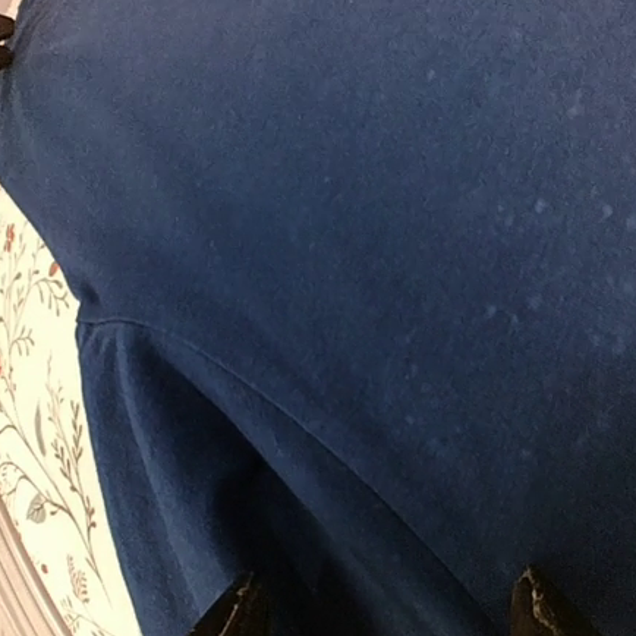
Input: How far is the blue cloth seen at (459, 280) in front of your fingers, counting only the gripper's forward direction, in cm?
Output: about 3.8 cm
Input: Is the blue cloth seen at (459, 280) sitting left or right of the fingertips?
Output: right
